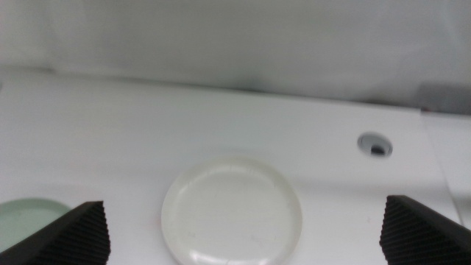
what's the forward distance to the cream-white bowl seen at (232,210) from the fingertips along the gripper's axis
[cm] 28.8cm
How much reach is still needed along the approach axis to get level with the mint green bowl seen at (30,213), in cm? 26.8cm
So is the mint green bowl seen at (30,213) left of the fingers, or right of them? Left
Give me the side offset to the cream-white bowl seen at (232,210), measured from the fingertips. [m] 0.010m left
